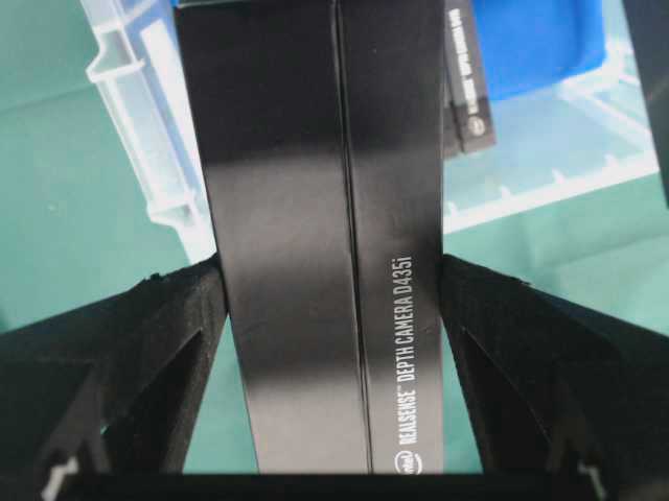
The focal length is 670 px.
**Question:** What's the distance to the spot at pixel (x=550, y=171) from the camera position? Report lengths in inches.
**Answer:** 14.6 in.

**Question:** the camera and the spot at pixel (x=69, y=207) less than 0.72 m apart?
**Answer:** Yes.

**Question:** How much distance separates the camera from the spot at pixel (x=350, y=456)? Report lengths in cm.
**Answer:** 17.5 cm.

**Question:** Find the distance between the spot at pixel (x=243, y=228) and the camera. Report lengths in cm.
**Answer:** 14.8 cm.

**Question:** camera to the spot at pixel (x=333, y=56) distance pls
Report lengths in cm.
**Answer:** 13.4 cm.

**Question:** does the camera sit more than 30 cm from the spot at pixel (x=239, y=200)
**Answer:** No.

